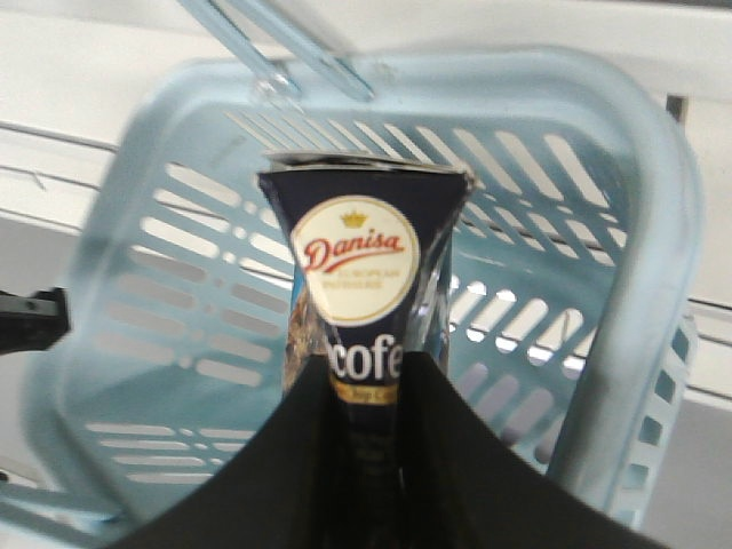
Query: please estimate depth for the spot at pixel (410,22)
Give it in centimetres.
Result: 18.2 centimetres
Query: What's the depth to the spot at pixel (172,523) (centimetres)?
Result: 6.2 centimetres
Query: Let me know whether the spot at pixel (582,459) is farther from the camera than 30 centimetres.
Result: Nope
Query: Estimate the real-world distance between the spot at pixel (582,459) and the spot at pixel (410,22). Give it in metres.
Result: 0.138 metres
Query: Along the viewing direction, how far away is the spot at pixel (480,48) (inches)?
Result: 7.2 inches
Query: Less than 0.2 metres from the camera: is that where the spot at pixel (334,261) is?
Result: Yep
